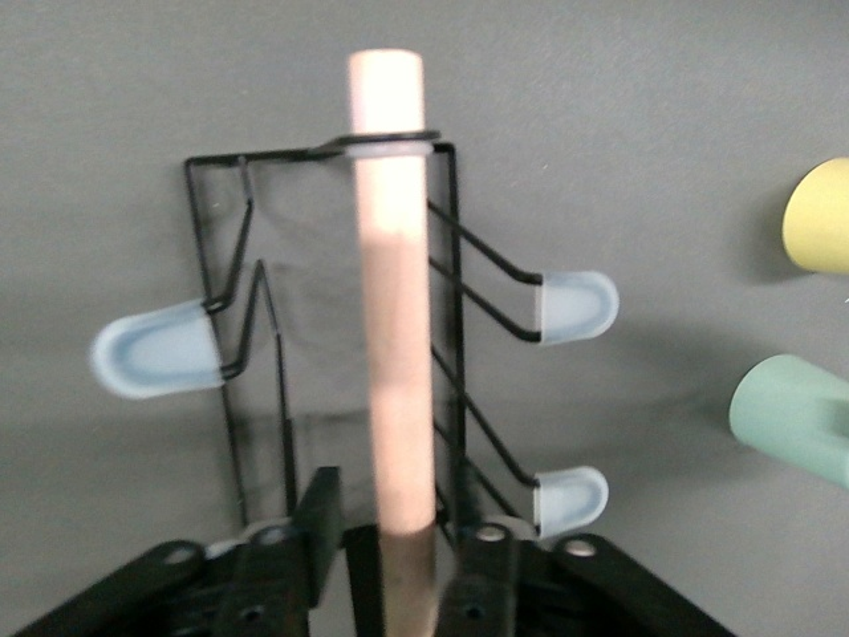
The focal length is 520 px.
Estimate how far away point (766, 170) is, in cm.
33.7
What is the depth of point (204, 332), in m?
0.139
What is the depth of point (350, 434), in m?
0.308
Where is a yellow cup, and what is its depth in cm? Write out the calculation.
Position in the image: (815, 231)
Edge pixels: (815, 169), (815, 270)
Size in pixels = 270 - 169 = 101 px
True size ~ 6.7 cm
Depth = focal length * true size / size in pixels = 520 * 6.7 / 101 = 34.5 cm
